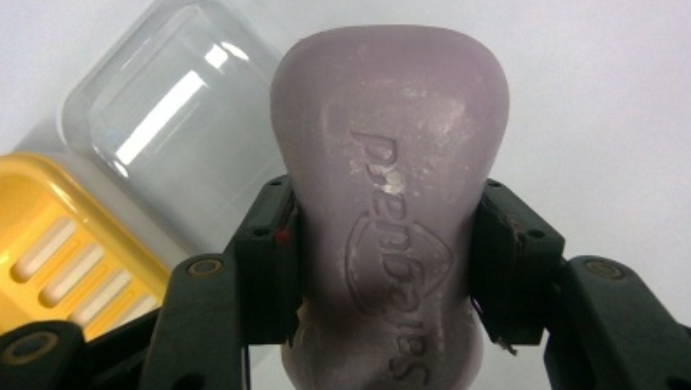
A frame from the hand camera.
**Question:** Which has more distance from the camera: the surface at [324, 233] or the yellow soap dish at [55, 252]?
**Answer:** yellow soap dish at [55, 252]

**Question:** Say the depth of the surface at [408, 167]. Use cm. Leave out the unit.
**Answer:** 7.5

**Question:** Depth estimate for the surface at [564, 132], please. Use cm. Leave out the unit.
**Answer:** 18.4

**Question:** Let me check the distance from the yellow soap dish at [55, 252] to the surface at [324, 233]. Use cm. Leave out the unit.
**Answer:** 16.9

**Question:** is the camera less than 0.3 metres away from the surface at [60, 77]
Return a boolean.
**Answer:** true

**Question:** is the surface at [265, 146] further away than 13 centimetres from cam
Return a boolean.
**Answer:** true

